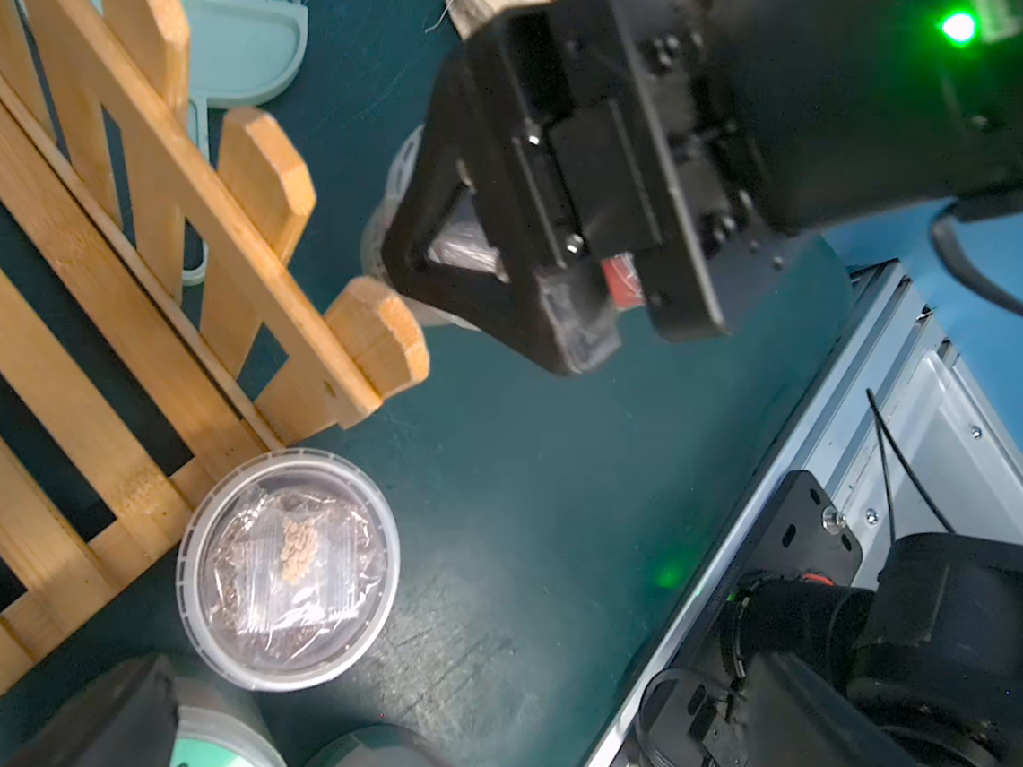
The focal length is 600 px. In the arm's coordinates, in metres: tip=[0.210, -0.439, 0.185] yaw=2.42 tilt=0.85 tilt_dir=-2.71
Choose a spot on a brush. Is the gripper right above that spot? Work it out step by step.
Brush: pixel (244, 41)
Where the gripper would land: (310, 592)
Error right in the picture ≈ -0.036 m
Error up in the picture ≈ 0.220 m
Picture right, in the arm's axes = (cos(yaw), sin(yaw)) = (cos(2.42), sin(2.42)) = (-0.751, 0.661)
Picture up, in the arm's axes = (-sin(yaw), cos(yaw)) = (-0.661, -0.751)
Move = error right · picture right + error up · picture up = -0.036 · (-0.751, 0.661) + 0.220 · (-0.661, -0.751) = (-0.118, -0.189) m
Goal = tip + move = (0.210, -0.439) + (-0.118, -0.189) = (0.092, -0.628) m
Length of the move = √((-0.118)² + (-0.189)²) = 0.223 m
Lined up (within 0.02 m)? 0.223 ≥ 0.02, so no
